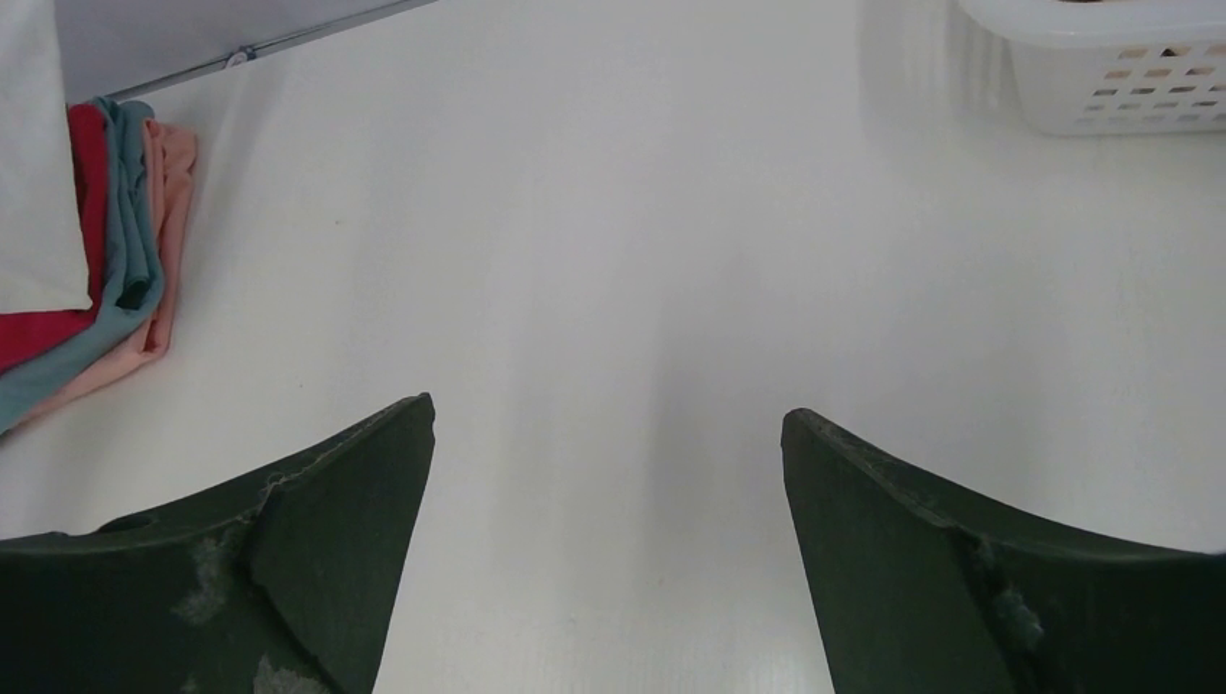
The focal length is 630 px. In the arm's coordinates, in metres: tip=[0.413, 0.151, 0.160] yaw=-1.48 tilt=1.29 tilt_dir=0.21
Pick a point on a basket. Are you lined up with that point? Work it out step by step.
Basket: at (1151, 80)
Going straight down, the gripper lands at: (735, 502)
Gap right in the image ≈ 0.164 m
Gap up in the image ≈ 0.125 m
Image right, in the arm's axes = (cos(yaw), sin(yaw)) = (cos(-1.48), sin(-1.48)) = (0.091, -0.996)
Image up, in the arm's axes = (-sin(yaw), cos(yaw)) = (0.996, 0.091)
Move = gap right * image right + gap up * image up = 0.164 * (0.091, -0.996) + 0.125 * (0.996, 0.091) = (0.139, -0.152) m
Target = tip + move = (0.413, 0.151) + (0.139, -0.152) = (0.552, -0.001) m
Distance to move = sqrt(0.139^2 + (-0.152)^2) = 0.206 m
Lined up (within 0.02 m)? 0.206 >= 0.02, so no
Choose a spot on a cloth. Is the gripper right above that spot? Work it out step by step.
Cloth: at (36, 331)
Going straight down, the gripper lands at: (735, 502)
Gap right in the image ≈ -0.428 m
Gap up in the image ≈ 0.117 m
Image right, in the arm's axes = (cos(yaw), sin(yaw)) = (cos(-1.48), sin(-1.48)) = (0.091, -0.996)
Image up, in the arm's axes = (-sin(yaw), cos(yaw)) = (0.996, 0.091)
Move = gap right * image right + gap up * image up = -0.428 * (0.091, -0.996) + 0.117 * (0.996, 0.091) = (0.078, 0.437) m
Target = tip + move = (0.413, 0.151) + (0.078, 0.437) = (0.491, 0.588) m
Distance to move = sqrt(0.078^2 + 0.437^2) = 0.444 m
Lined up (within 0.02 m)? 0.444 >= 0.02, so no
